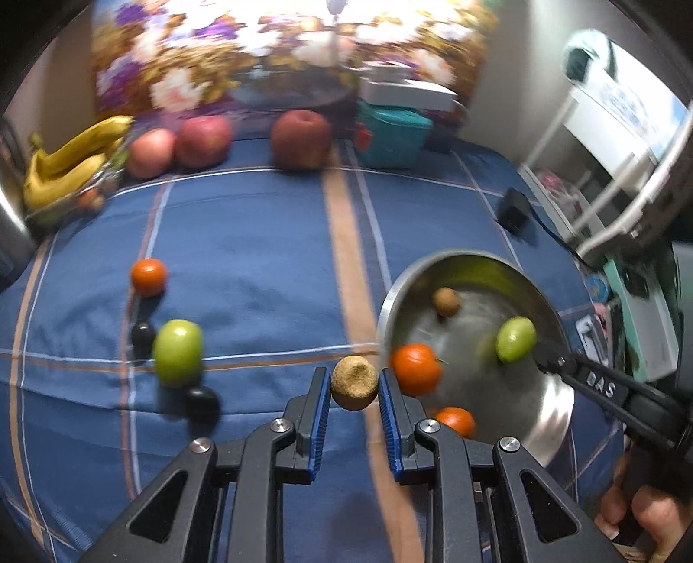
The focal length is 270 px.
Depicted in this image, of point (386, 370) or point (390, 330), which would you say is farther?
point (390, 330)

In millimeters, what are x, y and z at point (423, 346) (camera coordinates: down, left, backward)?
(31, -54, -190)

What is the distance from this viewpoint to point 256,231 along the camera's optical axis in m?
0.240

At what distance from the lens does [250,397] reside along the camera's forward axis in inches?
7.04

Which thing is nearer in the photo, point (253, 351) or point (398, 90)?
point (253, 351)

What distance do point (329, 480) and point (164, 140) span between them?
1.337 feet

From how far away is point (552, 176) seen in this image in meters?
0.437

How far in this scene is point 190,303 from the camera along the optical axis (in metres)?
0.199

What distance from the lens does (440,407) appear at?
20.4cm

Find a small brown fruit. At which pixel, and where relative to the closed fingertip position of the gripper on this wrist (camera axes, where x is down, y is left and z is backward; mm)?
(354, 382), offset (1, -2, 13)

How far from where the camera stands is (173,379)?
149 mm

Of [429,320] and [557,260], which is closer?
[429,320]

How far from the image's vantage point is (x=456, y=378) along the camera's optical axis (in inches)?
8.59

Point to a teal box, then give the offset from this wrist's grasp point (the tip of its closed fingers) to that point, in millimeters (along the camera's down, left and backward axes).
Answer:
[392, 134], offset (-243, -52, -145)

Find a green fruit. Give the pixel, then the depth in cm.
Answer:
(179, 352), 15.1 cm

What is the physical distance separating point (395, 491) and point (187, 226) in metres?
0.310

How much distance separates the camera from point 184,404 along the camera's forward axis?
164mm

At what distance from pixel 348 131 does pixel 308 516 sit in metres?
0.457

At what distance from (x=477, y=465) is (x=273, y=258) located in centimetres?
21.8

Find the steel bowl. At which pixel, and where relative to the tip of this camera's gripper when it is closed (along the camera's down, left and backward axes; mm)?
(559, 416), offset (82, -219, -65)

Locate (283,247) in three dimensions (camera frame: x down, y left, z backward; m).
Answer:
(-0.053, 0.062, -0.237)
